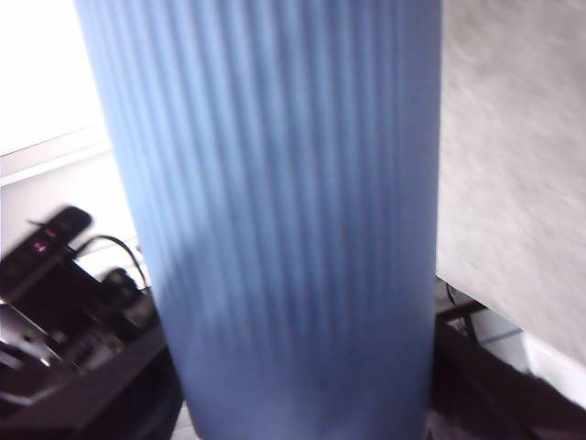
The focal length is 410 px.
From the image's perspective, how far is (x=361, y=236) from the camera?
69 mm

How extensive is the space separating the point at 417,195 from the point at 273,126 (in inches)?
1.15

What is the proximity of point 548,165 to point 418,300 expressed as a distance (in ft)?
0.89

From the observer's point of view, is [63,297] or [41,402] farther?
[63,297]

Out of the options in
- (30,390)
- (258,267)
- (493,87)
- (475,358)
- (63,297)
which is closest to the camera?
(258,267)

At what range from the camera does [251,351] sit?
75 mm

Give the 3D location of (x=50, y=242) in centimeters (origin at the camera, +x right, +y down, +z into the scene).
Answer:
(-16.0, 1.5, 26.6)

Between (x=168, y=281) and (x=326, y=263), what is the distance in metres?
0.03

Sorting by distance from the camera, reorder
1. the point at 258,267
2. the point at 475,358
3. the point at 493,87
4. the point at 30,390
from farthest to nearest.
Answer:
the point at 493,87 > the point at 30,390 > the point at 475,358 > the point at 258,267

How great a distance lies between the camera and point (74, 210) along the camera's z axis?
0.924 feet

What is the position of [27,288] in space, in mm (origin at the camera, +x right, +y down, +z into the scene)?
(-168, 43, 256)

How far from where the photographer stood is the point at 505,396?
7.7cm

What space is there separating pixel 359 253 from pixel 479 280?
48.4cm

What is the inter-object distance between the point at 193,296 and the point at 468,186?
0.42 meters

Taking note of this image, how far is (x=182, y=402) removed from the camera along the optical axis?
4.50 inches

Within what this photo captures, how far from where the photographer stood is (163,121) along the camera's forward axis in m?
0.06

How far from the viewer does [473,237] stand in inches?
18.72

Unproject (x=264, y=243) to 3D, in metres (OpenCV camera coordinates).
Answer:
(-0.006, 0.004, 0.067)

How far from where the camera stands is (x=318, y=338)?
0.07 m

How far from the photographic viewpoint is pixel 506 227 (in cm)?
39.0

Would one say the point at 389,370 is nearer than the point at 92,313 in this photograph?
Yes

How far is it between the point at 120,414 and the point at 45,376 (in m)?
0.22

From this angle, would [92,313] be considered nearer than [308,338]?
No
